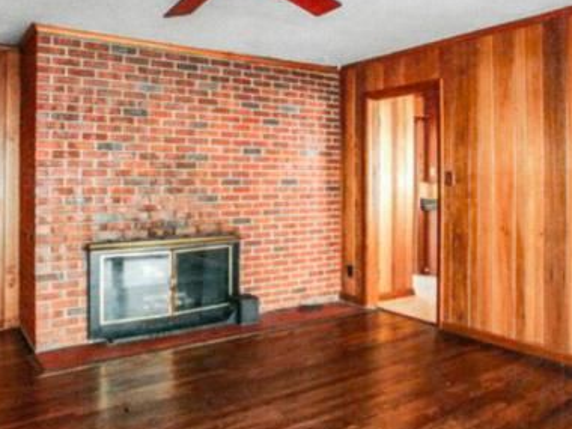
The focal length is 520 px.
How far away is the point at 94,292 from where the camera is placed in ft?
12.5

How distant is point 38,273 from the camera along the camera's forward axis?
365 cm

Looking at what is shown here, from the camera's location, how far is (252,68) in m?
4.57

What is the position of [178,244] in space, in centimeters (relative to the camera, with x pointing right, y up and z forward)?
(-85, -23, 410)

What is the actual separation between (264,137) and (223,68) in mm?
716

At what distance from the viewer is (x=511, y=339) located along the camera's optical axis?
12.3 feet

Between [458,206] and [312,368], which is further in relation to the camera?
[458,206]

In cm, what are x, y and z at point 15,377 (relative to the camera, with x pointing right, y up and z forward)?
(-168, -101, 326)

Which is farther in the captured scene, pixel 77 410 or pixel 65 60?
pixel 65 60

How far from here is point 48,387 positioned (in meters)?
3.10

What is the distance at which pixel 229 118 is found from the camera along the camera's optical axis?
14.7 ft

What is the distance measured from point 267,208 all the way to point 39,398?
2.42 metres

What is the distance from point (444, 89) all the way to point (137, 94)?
95.8 inches

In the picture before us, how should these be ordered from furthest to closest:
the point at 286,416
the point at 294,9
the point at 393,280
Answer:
the point at 393,280
the point at 294,9
the point at 286,416

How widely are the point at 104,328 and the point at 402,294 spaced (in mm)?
3027

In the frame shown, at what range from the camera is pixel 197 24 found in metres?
3.57

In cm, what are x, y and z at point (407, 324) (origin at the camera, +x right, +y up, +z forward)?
(102, -92, 441)

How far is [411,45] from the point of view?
13.9ft

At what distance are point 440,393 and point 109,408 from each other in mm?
1836

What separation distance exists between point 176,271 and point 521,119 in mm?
2798

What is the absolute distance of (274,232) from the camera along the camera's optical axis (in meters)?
4.80

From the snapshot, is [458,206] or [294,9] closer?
[294,9]

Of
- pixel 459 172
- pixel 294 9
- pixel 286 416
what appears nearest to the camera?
pixel 286 416
